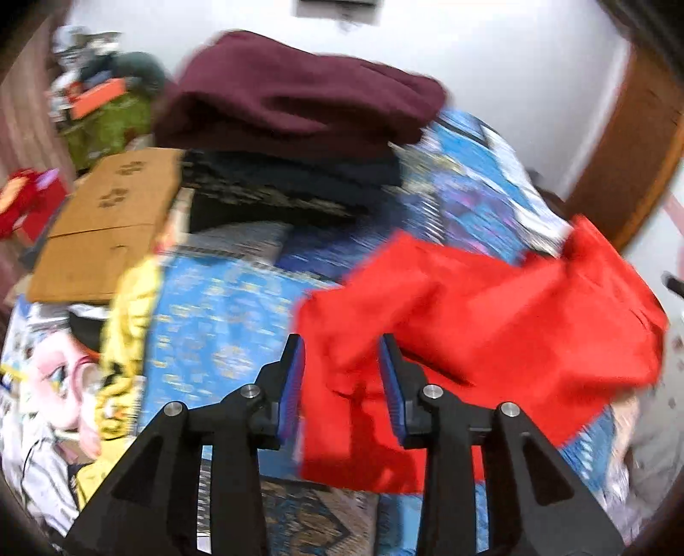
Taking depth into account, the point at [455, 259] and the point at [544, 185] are 2281 mm apart.
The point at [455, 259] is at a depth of 260 mm.
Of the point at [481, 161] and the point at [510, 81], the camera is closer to the point at [481, 161].
